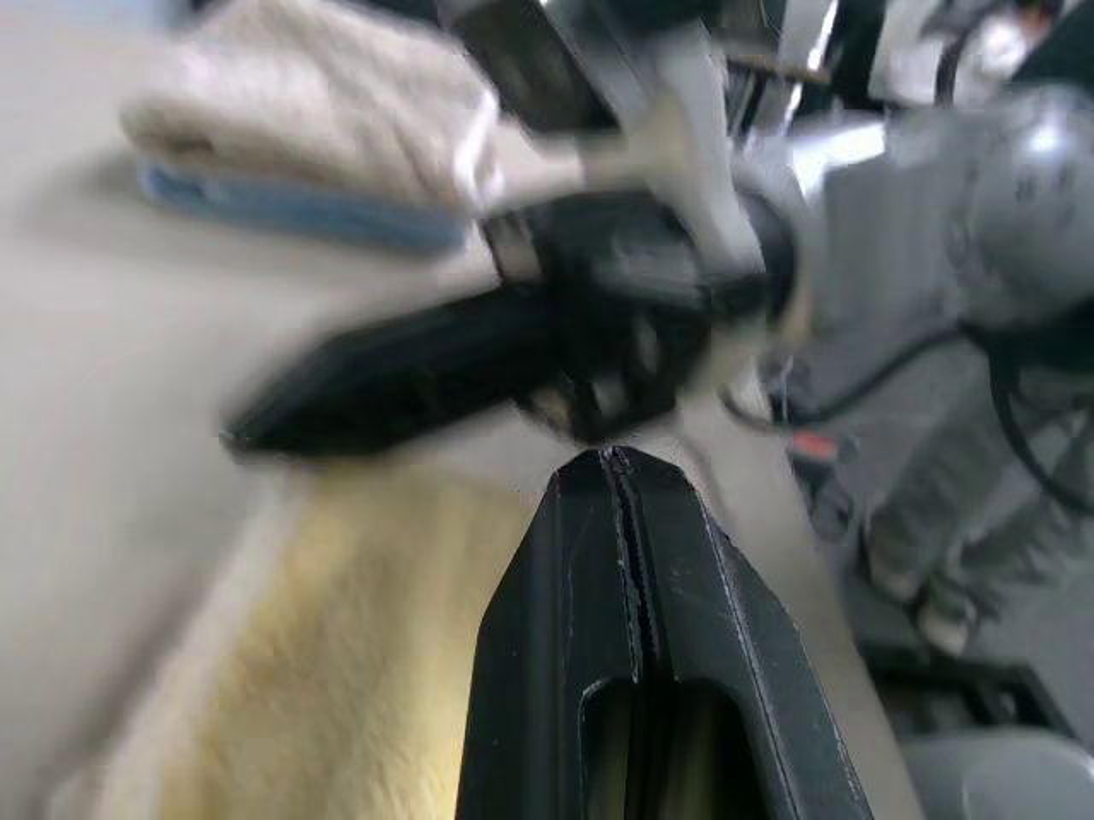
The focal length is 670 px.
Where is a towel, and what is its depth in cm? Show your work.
Position in the image: (329, 94)
Opposite edges: (158, 70), (494, 124)
Size in the image = sqrt((494 - 158)^2 + (124 - 70)^2) = 340 px
Physical size ≈ 15.9 cm
Depth = focal length * physical size / size in the image = 670 * 15.9 / 340 = 31.3 cm
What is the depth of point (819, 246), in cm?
18.0
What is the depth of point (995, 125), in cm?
19.3
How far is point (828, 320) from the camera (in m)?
0.19
